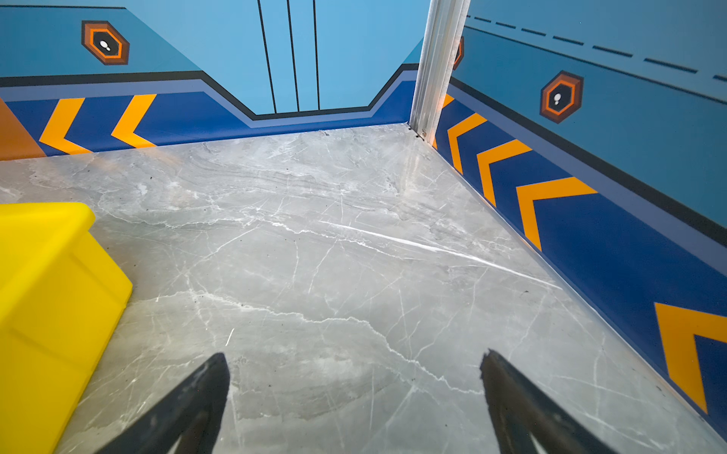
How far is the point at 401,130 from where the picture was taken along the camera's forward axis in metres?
0.433

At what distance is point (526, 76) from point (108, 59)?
1.689 feet

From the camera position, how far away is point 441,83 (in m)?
0.433

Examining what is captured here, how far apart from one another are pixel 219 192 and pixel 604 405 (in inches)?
14.71

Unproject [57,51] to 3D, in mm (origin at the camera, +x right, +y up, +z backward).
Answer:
(-355, 188, -303)

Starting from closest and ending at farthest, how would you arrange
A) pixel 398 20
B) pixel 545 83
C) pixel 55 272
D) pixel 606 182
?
1. pixel 55 272
2. pixel 606 182
3. pixel 545 83
4. pixel 398 20

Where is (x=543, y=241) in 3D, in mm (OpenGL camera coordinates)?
(232, -24, -316)

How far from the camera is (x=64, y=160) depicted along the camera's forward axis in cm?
32.5

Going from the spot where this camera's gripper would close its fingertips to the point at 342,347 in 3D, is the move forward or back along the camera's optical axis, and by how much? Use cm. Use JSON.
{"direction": "forward", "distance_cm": 8.8}

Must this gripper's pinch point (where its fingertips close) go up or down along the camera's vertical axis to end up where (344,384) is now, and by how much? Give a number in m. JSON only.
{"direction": "down", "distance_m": 0.050}

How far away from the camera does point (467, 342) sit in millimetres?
189

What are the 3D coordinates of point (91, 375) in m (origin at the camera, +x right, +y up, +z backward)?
(-0.167, -0.092, -0.161)

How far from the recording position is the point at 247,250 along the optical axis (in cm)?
23.9

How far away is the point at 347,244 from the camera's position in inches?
9.86

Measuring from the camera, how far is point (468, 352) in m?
0.185

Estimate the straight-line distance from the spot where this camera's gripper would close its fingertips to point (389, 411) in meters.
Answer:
0.090

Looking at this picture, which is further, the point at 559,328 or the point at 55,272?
the point at 559,328

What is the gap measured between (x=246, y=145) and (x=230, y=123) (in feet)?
0.229

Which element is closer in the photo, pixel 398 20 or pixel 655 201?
pixel 655 201

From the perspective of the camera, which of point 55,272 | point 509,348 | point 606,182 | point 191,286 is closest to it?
point 55,272

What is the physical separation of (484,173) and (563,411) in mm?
371

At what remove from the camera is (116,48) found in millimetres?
316

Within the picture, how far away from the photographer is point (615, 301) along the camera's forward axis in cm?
25.2

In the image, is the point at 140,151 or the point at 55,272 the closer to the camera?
the point at 55,272

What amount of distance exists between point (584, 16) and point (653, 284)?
0.781 feet

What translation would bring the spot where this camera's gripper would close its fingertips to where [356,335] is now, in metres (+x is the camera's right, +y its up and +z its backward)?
(0.002, -0.030, -0.095)

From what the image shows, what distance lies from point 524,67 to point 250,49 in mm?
357
